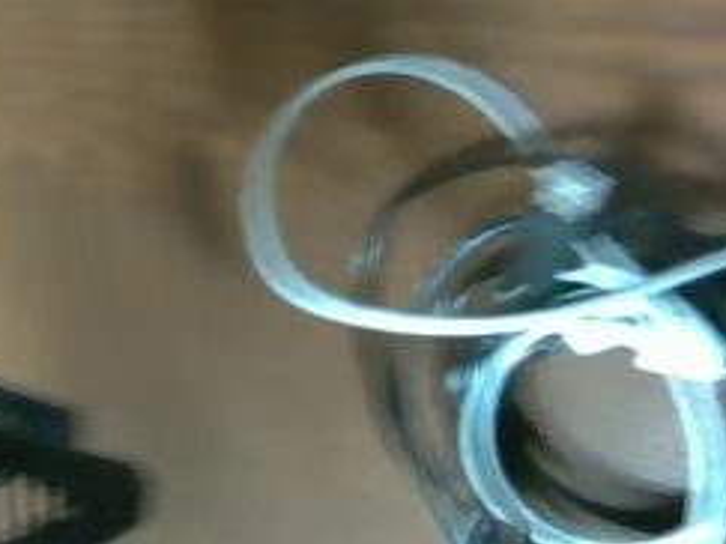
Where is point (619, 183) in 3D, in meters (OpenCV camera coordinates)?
(0.066, -0.024, 0.279)

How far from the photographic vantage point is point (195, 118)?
390 millimetres

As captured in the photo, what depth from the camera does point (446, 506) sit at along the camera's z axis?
328mm

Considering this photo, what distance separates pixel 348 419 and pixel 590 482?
91 mm

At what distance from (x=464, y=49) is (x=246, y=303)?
0.440 ft

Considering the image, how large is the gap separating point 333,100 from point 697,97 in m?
0.122

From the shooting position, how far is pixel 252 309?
0.379m

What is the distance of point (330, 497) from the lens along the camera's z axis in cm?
36.4

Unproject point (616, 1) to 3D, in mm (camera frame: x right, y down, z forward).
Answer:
(65, -72, 275)

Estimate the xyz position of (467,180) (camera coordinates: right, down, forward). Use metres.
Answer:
(0.030, -0.028, 0.310)

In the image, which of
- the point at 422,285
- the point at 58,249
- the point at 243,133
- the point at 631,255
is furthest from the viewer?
the point at 58,249

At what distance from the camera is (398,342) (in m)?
0.334

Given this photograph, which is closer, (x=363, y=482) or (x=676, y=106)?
(x=676, y=106)

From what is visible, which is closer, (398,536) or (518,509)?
(518,509)

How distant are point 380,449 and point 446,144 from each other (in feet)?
0.353

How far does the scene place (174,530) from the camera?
43.2 cm

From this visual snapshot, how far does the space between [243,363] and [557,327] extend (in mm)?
148

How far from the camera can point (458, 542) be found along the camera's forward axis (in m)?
0.327

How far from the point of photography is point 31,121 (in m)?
0.474

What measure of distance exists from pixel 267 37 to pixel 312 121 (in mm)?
38

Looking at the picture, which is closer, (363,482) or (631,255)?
(631,255)

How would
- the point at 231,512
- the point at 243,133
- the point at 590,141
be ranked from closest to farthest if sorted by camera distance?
the point at 590,141
the point at 243,133
the point at 231,512

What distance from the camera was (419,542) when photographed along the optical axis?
1.108 ft
